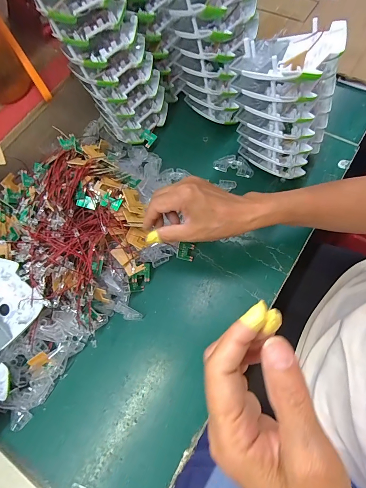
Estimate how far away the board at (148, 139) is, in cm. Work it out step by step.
Edges: (155, 134), (144, 146)
Real size ≈ 2.7 cm
Size in the image = sqrt((155 - 144)^2 + (146 - 134)^2) = 16 px
Focal length ≈ 280 px
Distance from the camera = focal length * real size / size in the image = 280 * 2.7 / 16 = 47.2 cm
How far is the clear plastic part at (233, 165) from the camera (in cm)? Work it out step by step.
Edges: (213, 162), (253, 172)
Real size ≈ 6.8 cm
Size in the image = sqrt((253 - 213)^2 + (172 - 162)^2) = 41 px
Distance from the camera = focal length * real size / size in the image = 280 * 6.8 / 41 = 46.4 cm
